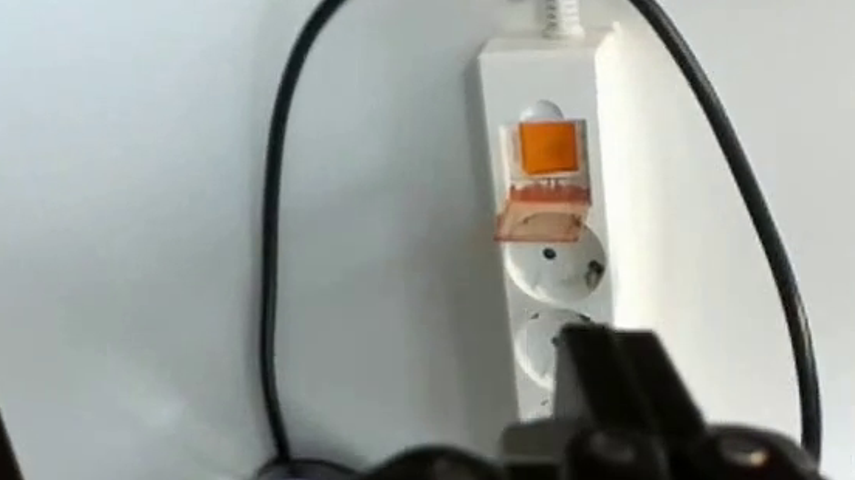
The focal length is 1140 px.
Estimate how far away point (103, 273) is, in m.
0.584
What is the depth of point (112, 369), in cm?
61.3
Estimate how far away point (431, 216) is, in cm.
50.3
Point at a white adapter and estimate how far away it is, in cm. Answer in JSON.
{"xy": [559, 135], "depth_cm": 42.8}
